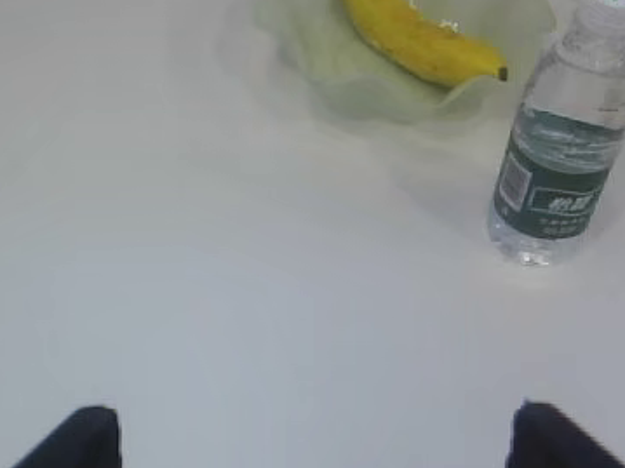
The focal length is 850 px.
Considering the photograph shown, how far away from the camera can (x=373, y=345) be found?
48.3 cm

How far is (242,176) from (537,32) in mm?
242

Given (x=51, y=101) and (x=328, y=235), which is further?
(x=51, y=101)

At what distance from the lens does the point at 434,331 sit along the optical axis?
1.614 feet

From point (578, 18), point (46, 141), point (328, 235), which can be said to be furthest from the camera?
point (46, 141)

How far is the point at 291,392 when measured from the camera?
1.505ft

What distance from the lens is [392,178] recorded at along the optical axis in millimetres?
580

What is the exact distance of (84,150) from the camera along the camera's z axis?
58.2 centimetres

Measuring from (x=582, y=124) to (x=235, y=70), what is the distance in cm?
29.0

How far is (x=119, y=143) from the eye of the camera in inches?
23.15

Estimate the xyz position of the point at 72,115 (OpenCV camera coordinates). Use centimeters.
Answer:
(-17.0, -8.4, 60.5)

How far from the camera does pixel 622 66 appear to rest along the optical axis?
43.6 cm

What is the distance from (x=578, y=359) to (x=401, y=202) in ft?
0.495

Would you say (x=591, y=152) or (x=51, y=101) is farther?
(x=51, y=101)

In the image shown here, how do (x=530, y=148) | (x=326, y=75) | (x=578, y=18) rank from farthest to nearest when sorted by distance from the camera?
(x=326, y=75) > (x=530, y=148) > (x=578, y=18)

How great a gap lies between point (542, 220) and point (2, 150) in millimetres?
354

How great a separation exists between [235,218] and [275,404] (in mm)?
140

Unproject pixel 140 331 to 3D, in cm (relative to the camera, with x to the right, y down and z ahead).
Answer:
(-9.8, 5.5, 48.2)

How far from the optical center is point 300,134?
1.986ft

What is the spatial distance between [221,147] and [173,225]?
8.0 cm

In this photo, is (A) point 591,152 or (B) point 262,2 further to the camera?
(B) point 262,2

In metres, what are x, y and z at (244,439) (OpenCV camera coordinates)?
(-0.035, 0.106, 0.439)

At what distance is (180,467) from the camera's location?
16.79 inches
